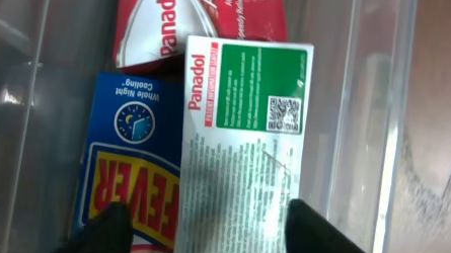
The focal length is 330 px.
<question>Fingertips: closer than 200 millimeters to the blue box at (122, 170)?
(1) Yes (2) No</question>
<answer>(1)</answer>
<question>side-to-side offset of the red packet from fingertips
Report lengths in millimetres.</question>
<answer>Left by 4 millimeters.</answer>
<question>How far sideways must you move the gripper to be aligned with the green box at (243, 151) (millimetres)?</question>
<answer>Right by 17 millimeters.</answer>
<question>How much distance separates the camera from the red packet?
(1) 271 millimeters (2) 152 millimeters</question>
<answer>(2)</answer>
<question>Please report the up or down distance, in the wrist camera image, between the gripper's pointing line and the red packet.
(1) down by 47 millimeters (2) up by 47 millimeters</question>
<answer>(2)</answer>
<question>By how much should the gripper move forward to bring its tips level with the green box at (243, 151)?
(1) 54 millimeters (2) 32 millimeters</question>
<answer>(2)</answer>
